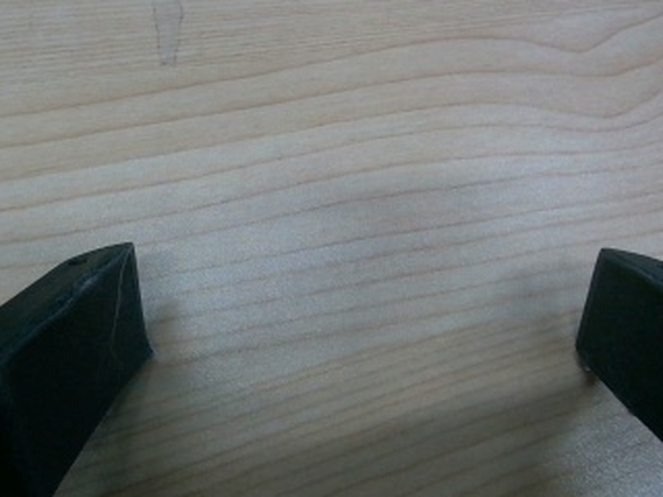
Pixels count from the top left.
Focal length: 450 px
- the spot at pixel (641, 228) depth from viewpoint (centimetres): 11.2
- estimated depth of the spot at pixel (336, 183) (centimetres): 11.5
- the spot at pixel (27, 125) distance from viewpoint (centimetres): 12.0
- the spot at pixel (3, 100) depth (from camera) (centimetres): 12.4
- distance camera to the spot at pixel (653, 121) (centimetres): 12.6
